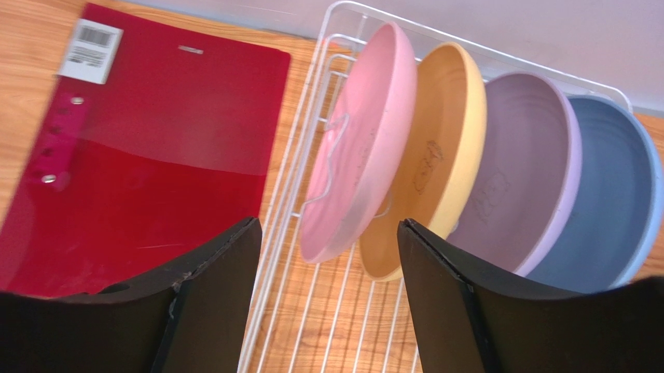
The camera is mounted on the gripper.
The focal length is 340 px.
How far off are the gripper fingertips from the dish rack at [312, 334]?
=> 244 mm from the fingertips.
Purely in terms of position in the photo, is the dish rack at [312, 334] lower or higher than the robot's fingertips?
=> In the photo, the dish rack at [312, 334] appears lower than the robot's fingertips.
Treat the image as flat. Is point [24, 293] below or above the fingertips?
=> In the image, point [24, 293] is below the fingertips.
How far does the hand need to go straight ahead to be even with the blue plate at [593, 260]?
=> Roughly 22 mm ahead of the tips.
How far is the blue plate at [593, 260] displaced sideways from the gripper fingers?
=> 182 mm right.
